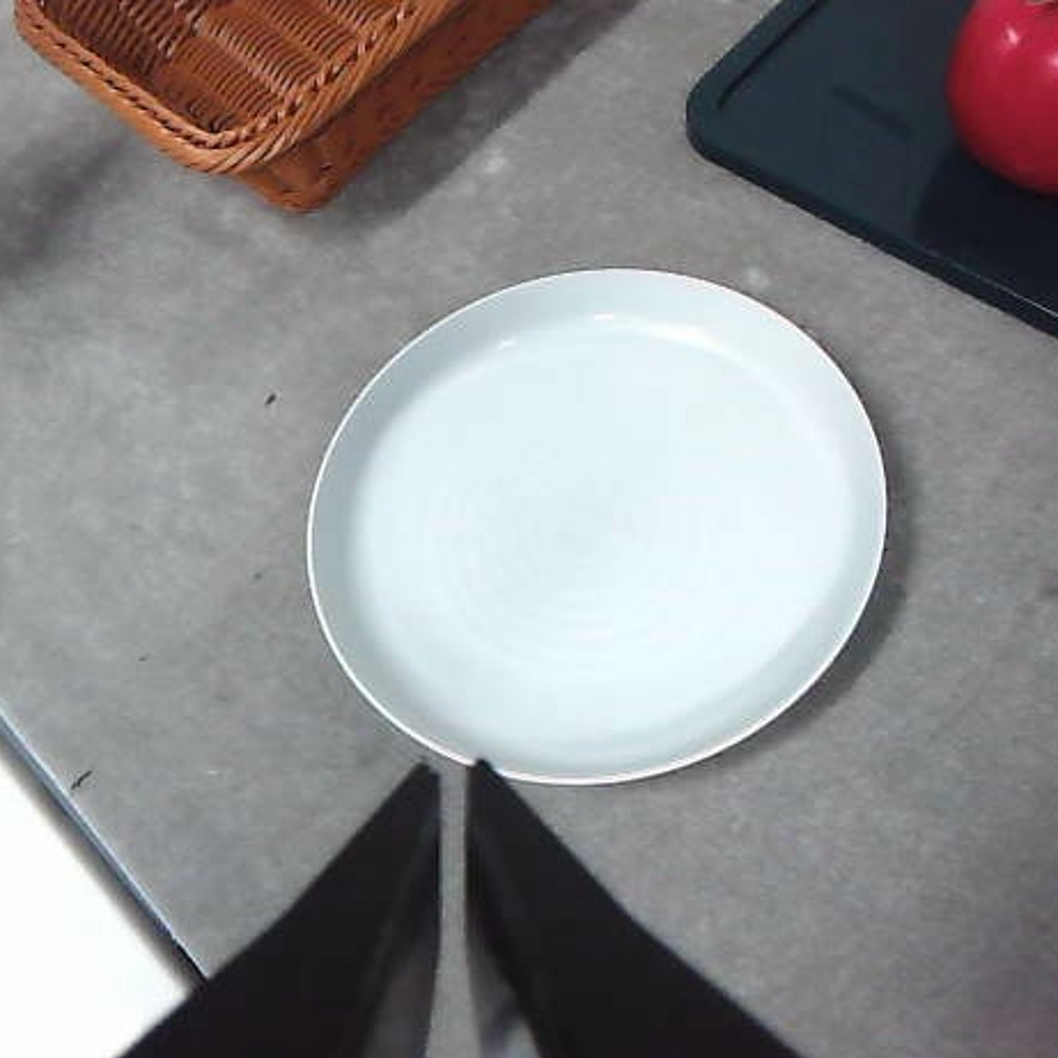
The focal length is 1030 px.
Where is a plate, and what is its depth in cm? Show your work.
Position in the image: (597, 522)
Endpoints: (308, 526), (884, 526)
Size in the image = 884 - 308 = 576 px
Actual size ≈ 18.5 cm
Depth = focal length · actual size / size in the image = 1030 · 18.5 / 576 = 33.1 cm
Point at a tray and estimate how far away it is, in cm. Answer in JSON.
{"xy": [841, 127], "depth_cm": 39.0}
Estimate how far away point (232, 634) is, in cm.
36.9
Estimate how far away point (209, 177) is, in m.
0.475
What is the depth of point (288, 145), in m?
0.388
